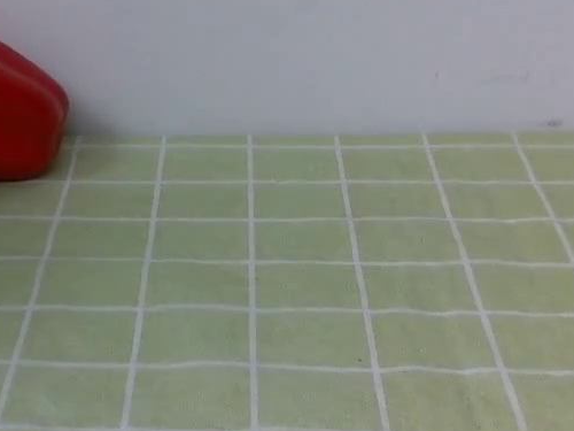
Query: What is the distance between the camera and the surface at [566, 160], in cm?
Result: 56.8 cm from the camera.
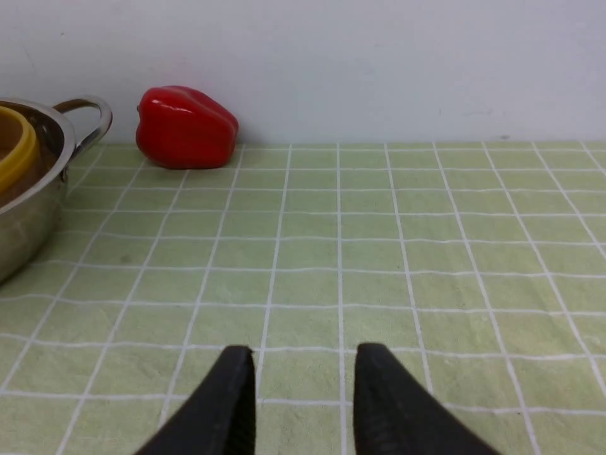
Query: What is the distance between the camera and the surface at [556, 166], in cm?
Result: 52.9 cm from the camera.
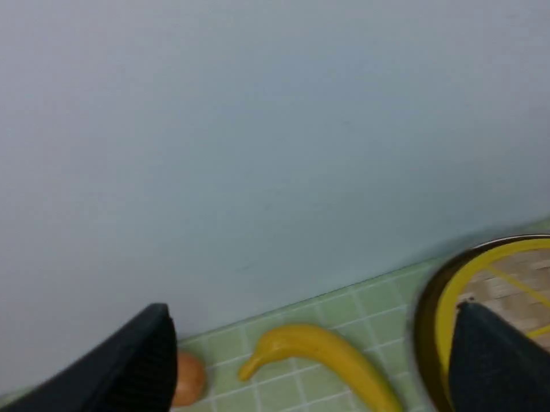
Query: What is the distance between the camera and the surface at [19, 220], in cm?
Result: 42.1 cm from the camera.
